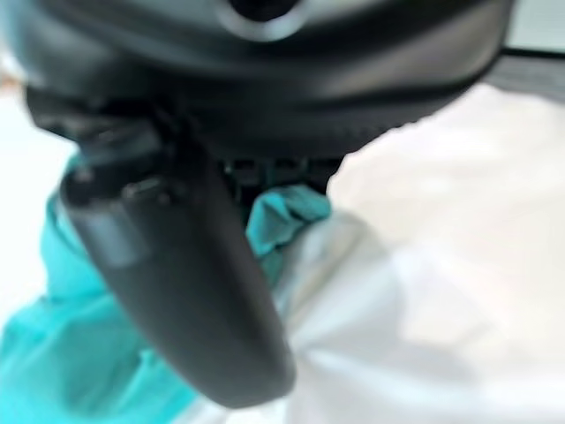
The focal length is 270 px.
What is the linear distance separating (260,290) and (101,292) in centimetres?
8.2

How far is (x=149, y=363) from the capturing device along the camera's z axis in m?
0.107

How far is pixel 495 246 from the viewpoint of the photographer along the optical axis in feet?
0.365

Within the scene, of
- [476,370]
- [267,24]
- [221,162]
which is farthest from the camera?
[476,370]

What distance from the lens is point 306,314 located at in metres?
0.118

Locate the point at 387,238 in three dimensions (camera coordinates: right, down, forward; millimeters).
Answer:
(52, 8, 130)

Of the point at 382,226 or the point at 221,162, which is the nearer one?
the point at 221,162

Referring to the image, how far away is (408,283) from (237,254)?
8.6 centimetres

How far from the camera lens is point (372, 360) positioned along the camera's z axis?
0.326 ft

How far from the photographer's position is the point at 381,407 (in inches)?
3.55

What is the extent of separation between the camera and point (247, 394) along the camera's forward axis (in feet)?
0.217

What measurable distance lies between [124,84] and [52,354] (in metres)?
0.118

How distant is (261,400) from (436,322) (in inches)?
2.81

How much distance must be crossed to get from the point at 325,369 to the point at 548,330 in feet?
0.256

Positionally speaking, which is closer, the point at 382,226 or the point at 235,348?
the point at 235,348

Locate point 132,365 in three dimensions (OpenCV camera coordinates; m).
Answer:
(-0.061, 0.060, 0.110)

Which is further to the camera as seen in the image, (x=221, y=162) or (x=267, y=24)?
(x=221, y=162)

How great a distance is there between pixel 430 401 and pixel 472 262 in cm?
5.7

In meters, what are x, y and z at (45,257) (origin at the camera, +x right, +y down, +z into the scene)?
(-0.098, 0.015, 0.110)

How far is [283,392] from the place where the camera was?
0.073 metres

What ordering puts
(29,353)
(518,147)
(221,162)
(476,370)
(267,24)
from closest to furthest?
(267,24), (221,162), (476,370), (29,353), (518,147)

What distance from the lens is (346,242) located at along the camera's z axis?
13.5 centimetres

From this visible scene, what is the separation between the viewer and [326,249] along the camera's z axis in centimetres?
13.5
